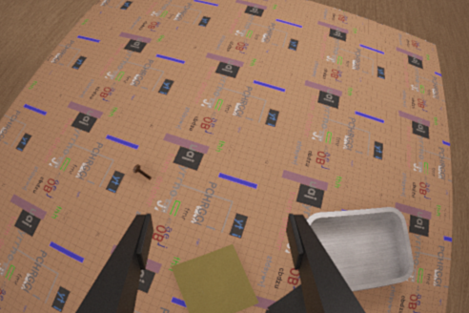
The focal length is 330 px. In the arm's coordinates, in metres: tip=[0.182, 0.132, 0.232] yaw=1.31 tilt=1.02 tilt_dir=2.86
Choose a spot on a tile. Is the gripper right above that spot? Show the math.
Tile: pixel (214, 285)
Spot straight below the gripper: (212, 282)
Error right in the image ≈ 0.003 m
Error up in the image ≈ -0.006 m
Image right, in the arm's axes = (cos(yaw), sin(yaw)) = (cos(1.31), sin(1.31)) = (0.258, 0.966)
Image up, in the arm's axes = (-sin(yaw), cos(yaw)) = (-0.966, 0.258)
Move = error right × image right + error up × image up = 0.003 × (0.258, 0.966) + (-0.006) × (-0.966, 0.258) = (0.007, 0.001) m
New position = tip + move = (0.182, 0.132) + (0.007, 0.001) = (0.189, 0.133) m
Distance to move = √(0.007² + 0.001²) = 0.007 m
Lined up (within 0.02 m)? 0.007 < 0.02, so yes
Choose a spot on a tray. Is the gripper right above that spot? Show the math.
Tray: pixel (366, 245)
Spot straight below the gripper: (212, 282)
Error right in the image ≈ 0.230 m
Error up in the image ≈ 0.041 m
Image right, in the arm's axes = (cos(yaw), sin(yaw)) = (cos(1.31), sin(1.31)) = (0.258, 0.966)
Image up, in the arm's axes = (-sin(yaw), cos(yaw)) = (-0.966, 0.258)
Move = error right × image right + error up × image up = 0.230 × (0.258, 0.966) + 0.041 × (-0.966, 0.258) = (0.020, 0.233) m
New position = tip + move = (0.182, 0.132) + (0.020, 0.233) = (0.202, 0.365) m
Distance to move = √(0.020² + 0.233²) = 0.234 m
Lined up (within 0.02 m)? 0.234 ≥ 0.02, so no
